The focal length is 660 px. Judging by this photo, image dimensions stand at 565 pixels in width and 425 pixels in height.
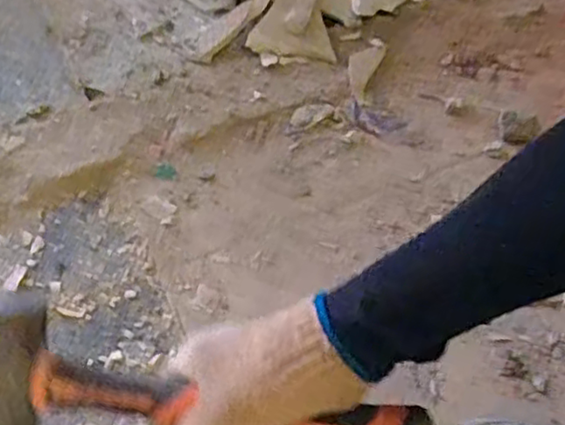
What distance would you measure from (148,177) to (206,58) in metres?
0.187

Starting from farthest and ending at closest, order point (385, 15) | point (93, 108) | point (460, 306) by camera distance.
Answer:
point (385, 15) → point (93, 108) → point (460, 306)

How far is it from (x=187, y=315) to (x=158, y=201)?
0.139 meters

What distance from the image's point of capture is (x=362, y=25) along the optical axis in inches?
33.96

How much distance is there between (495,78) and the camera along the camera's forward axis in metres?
0.872

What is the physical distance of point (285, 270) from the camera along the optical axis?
680mm

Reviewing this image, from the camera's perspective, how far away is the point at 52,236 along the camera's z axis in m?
0.688

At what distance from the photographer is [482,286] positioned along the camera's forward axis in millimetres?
384

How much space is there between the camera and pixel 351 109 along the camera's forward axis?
0.811 metres

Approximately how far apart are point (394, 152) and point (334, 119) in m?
0.080

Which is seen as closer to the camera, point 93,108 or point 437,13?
point 93,108

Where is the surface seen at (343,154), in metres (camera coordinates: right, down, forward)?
(0.068, -0.065, 0.775)

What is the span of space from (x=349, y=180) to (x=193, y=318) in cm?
23.9

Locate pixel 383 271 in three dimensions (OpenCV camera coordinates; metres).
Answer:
(0.057, 0.034, 0.383)

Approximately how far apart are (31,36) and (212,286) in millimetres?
418

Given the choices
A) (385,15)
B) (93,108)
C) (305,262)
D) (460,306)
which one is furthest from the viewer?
(385,15)

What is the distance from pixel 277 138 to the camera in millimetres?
778

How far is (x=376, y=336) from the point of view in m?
0.361

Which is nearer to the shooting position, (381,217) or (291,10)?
(381,217)

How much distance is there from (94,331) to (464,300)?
388 millimetres

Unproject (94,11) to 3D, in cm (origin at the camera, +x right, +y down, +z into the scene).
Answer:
(-24.4, -25.9, 86.0)

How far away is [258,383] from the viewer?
1.152 ft

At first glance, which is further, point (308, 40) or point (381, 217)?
point (308, 40)
